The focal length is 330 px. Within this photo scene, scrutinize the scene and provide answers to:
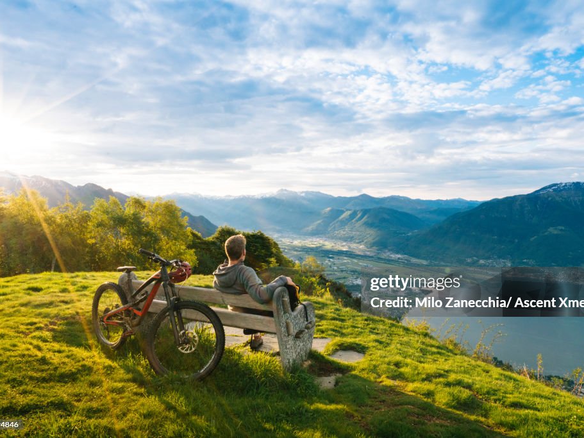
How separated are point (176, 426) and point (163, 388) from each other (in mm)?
1053

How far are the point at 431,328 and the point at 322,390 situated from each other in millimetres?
9641

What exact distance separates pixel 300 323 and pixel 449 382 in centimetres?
341

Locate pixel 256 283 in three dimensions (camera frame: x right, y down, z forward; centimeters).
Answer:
(-62, 112, 575)

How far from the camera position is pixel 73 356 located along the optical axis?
578 centimetres

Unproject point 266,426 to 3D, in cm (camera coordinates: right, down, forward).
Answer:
(-32, 265, 424)

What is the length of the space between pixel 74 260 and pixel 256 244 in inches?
955

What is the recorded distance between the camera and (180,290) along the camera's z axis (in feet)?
20.6

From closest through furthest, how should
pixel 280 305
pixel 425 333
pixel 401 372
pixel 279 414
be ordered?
pixel 279 414 < pixel 280 305 < pixel 401 372 < pixel 425 333

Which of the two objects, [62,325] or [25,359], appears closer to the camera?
[25,359]

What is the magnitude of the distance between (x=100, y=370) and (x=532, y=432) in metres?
6.74

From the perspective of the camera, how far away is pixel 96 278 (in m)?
15.3

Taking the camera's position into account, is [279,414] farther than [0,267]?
No

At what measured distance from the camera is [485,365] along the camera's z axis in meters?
9.53

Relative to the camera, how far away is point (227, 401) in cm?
476

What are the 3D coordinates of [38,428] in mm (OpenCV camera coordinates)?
(-2933, 2422, 3885)

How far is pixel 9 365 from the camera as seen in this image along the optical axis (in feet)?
16.8

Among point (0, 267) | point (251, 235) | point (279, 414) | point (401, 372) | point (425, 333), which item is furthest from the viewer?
point (251, 235)

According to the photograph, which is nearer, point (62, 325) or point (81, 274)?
point (62, 325)

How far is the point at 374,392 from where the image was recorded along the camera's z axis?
5.87 m

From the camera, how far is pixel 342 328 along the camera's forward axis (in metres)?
11.0

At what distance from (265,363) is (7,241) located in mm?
38212

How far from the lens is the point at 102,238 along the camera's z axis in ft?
134
